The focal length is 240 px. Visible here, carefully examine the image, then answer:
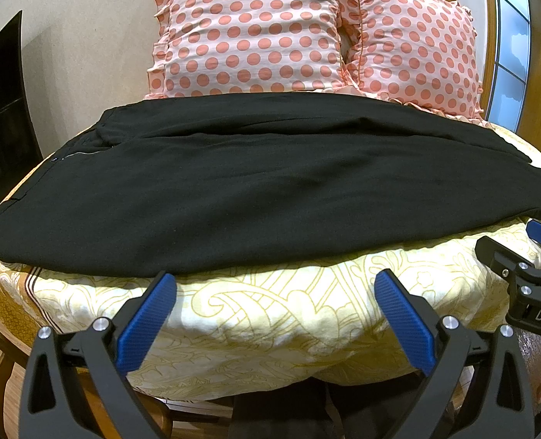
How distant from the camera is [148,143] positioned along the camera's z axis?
0.236 m

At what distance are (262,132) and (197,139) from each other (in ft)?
0.250

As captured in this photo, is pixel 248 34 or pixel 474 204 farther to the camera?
pixel 248 34

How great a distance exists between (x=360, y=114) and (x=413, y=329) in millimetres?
278

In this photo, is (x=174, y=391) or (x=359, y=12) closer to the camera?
(x=174, y=391)

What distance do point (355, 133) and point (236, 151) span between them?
15.1 cm

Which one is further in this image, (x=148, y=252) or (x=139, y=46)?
(x=139, y=46)

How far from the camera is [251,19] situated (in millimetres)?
371

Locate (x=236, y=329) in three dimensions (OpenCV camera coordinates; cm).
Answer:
(-1.6, 5.1, 10.1)

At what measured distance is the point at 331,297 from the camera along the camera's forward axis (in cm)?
11.0

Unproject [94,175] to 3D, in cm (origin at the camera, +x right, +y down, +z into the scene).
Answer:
(-18.6, -4.4, 19.6)

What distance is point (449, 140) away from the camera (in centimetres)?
26.2

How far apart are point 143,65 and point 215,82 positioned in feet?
0.960

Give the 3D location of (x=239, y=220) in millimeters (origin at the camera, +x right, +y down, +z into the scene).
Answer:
(-19, 1, 142)

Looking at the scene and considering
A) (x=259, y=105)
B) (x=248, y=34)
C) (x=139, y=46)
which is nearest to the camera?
(x=259, y=105)

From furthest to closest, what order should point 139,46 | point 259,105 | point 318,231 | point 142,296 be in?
point 139,46, point 259,105, point 318,231, point 142,296

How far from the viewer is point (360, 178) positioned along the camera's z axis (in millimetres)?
183

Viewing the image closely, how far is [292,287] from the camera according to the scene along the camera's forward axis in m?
0.114

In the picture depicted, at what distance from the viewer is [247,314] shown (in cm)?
10.4

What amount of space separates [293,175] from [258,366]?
133mm

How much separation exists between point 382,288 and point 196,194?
133mm

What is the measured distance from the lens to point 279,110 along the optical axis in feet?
0.932

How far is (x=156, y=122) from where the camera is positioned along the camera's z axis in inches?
11.19
